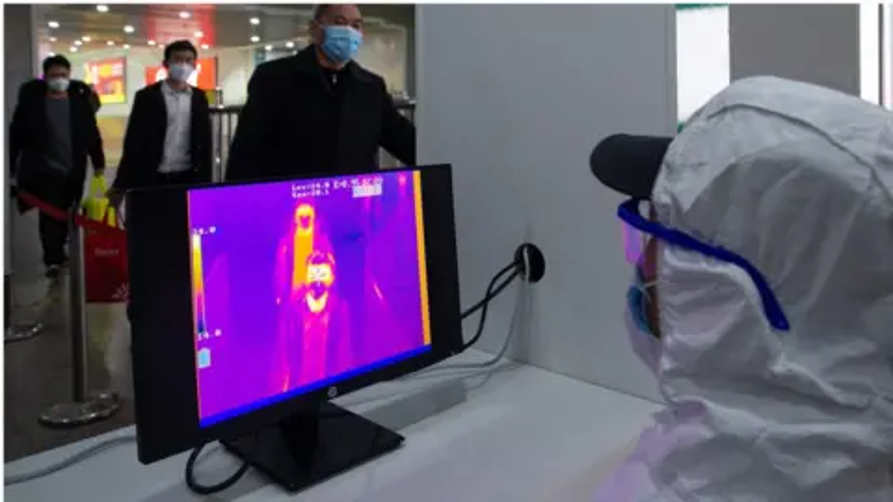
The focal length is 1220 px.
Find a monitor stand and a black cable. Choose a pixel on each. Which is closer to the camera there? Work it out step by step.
Monitor stand: at (315, 447), depth: about 160.7 cm
Black cable: at (490, 298), depth: about 204.1 cm
Depths: 160.7 < 204.1
Answer: monitor stand
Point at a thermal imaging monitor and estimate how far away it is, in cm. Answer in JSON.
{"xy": [287, 311], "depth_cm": 155.5}
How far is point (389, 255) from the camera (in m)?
1.700
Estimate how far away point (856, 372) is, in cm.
122.7
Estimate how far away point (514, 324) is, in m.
2.030
